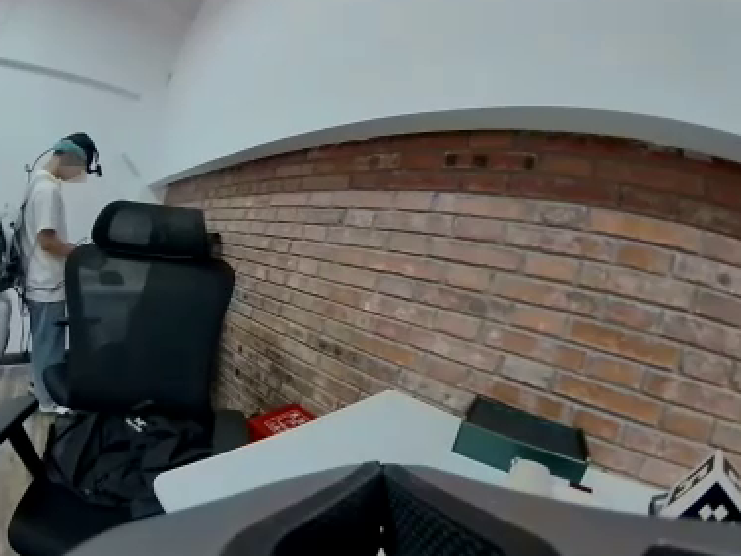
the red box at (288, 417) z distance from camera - 0.945 metres
